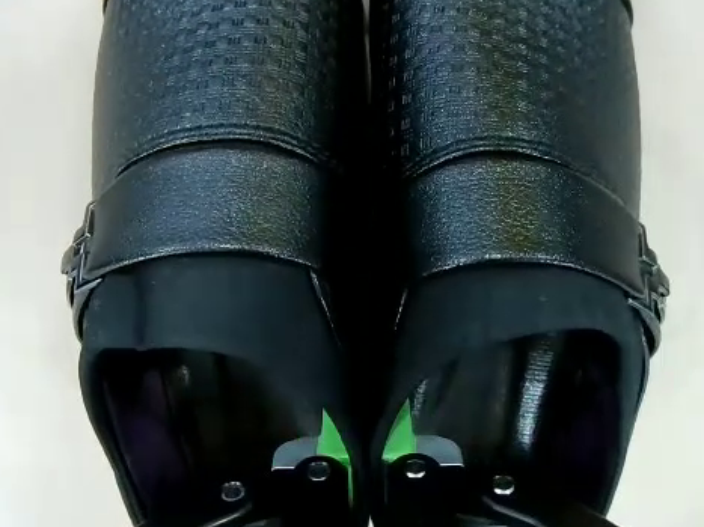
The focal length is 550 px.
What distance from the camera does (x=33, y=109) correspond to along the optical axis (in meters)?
0.182

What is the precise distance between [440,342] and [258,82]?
0.222ft

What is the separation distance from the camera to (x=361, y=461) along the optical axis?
0.116m

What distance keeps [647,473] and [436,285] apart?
0.192m

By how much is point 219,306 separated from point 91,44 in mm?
137

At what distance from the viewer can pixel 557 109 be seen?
11.6cm

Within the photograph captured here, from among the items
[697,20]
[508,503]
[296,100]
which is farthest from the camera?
[697,20]

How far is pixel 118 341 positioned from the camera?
0.101 m

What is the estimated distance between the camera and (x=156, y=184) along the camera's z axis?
0.111 m

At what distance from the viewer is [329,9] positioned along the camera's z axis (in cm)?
12.4

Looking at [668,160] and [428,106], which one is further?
[668,160]

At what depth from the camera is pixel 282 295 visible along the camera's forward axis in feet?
0.340

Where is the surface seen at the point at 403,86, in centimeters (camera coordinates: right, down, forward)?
(1.2, -4.2, 12.5)

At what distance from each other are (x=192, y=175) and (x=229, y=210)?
0.039 feet

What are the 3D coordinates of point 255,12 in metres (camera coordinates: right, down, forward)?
(-0.023, -0.059, 0.118)

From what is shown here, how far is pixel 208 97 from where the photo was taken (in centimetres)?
11.4

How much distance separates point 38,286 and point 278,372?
0.502 feet

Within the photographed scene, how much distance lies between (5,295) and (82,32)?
4.50 inches

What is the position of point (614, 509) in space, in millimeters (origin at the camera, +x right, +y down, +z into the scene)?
(126, 120, 226)

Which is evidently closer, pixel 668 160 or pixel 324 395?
pixel 324 395

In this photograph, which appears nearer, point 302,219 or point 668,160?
point 302,219

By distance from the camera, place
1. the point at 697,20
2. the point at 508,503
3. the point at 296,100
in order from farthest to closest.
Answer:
1. the point at 697,20
2. the point at 296,100
3. the point at 508,503

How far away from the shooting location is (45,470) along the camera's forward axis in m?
0.227
